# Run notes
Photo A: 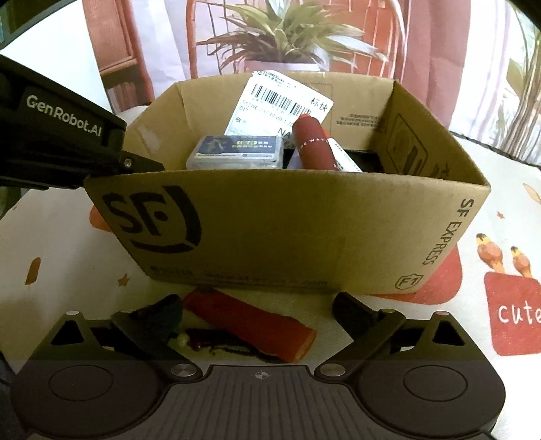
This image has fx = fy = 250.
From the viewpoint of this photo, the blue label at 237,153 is 20.2 cm away.
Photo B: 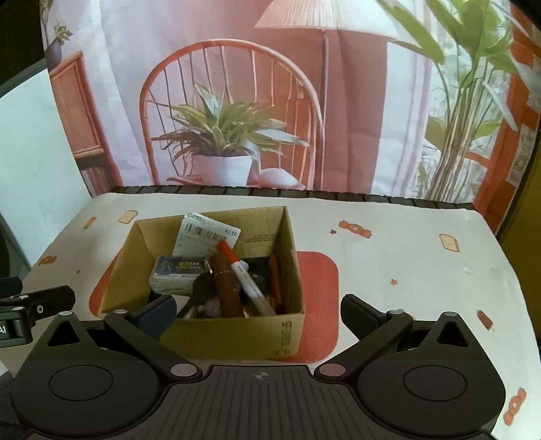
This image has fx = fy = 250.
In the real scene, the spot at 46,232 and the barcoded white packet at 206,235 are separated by 136.5 cm, point to point.
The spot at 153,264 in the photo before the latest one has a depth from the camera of 15.7 cm.
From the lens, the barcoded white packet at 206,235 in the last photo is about 33.0 cm away.
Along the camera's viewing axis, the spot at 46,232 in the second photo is 106.8 cm out.
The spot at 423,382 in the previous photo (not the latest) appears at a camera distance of 4.4 cm.
